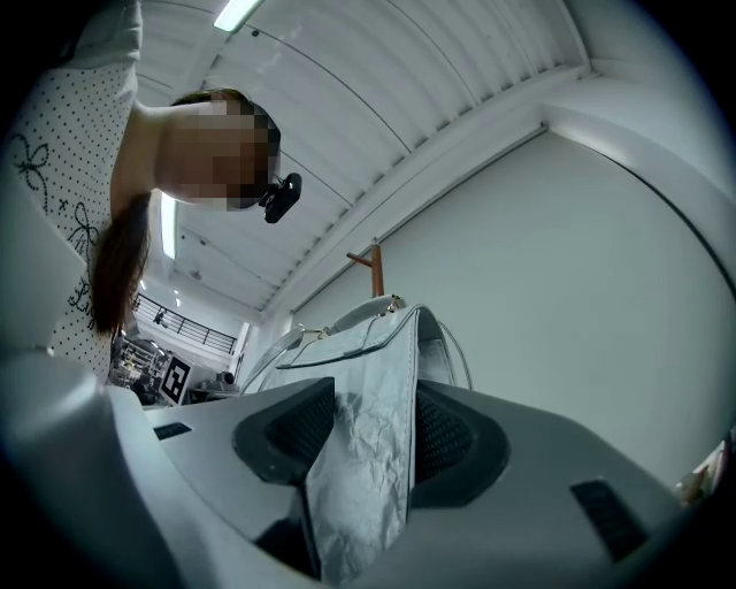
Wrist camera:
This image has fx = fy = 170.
Depth of pixel (x=464, y=304) from the viewer?

Around 73.0 centimetres.

Determine whether pixel (x=430, y=206) or pixel (x=483, y=371) is closer to the camera.

Pixel (x=483, y=371).

How far does pixel (x=220, y=310) lie from the point of view of this shot?

Around 250.0 centimetres.

What is the Euclidean distance between pixel (x=252, y=311) and pixel (x=483, y=371)?

Around 348.5 centimetres.

How far away does pixel (x=467, y=327) sit from the point where this was shot?

Around 67.5 centimetres.

